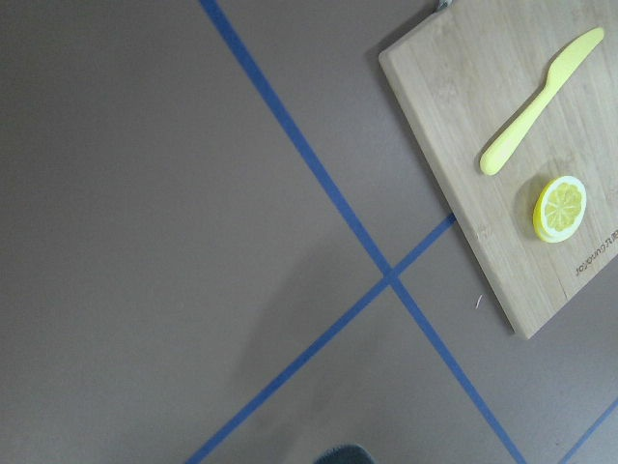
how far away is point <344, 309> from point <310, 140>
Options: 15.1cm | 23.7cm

15.1cm

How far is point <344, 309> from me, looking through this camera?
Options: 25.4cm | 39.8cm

39.8cm

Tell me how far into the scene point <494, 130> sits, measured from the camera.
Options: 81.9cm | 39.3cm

39.3cm

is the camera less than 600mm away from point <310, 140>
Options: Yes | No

Yes

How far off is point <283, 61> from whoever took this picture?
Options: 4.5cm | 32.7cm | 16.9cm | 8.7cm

32.7cm

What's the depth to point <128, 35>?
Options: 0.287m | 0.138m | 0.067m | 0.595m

0.287m

